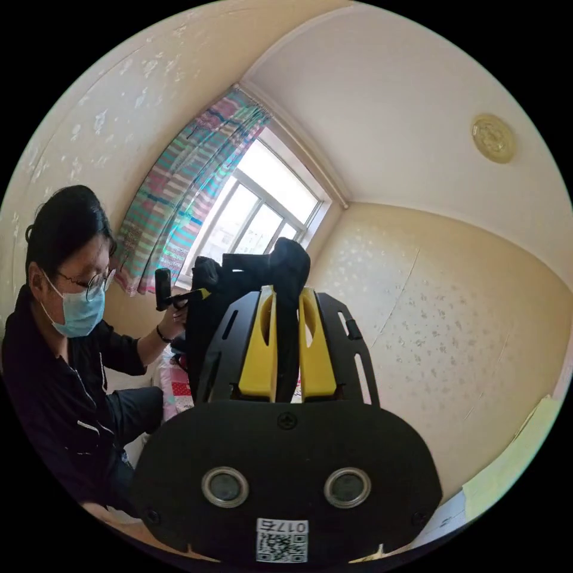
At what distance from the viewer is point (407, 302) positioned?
1.654 meters

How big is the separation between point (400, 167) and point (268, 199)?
5.706 ft

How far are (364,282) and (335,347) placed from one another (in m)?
2.278

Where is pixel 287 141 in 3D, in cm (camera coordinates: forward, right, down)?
(152.3, 1.4, -178.5)

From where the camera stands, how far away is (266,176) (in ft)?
6.218

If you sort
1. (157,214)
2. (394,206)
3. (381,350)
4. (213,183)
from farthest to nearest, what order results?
(394,206), (381,350), (213,183), (157,214)

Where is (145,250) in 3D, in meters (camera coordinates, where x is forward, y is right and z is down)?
(1.104, -1.209, -0.351)

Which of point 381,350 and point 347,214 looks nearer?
point 381,350

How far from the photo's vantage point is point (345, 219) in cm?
262.3

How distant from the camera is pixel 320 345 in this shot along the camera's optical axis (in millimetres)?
75

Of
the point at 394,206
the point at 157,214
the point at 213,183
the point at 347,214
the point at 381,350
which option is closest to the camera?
the point at 157,214

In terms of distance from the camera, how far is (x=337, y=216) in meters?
2.661

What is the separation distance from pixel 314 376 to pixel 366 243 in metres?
2.583

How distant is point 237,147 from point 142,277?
5.135 ft

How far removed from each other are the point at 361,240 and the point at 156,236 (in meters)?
2.556

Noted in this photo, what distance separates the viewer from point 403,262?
181.6 cm

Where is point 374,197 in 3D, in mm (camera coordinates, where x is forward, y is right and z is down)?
(2199, 1396, -1485)

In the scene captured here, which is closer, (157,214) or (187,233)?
(157,214)

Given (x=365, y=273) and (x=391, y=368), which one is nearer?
(x=391, y=368)

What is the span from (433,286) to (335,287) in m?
1.335

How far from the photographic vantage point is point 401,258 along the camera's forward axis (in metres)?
1.840

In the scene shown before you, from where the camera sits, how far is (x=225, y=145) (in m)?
1.195

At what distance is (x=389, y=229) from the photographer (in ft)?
6.753
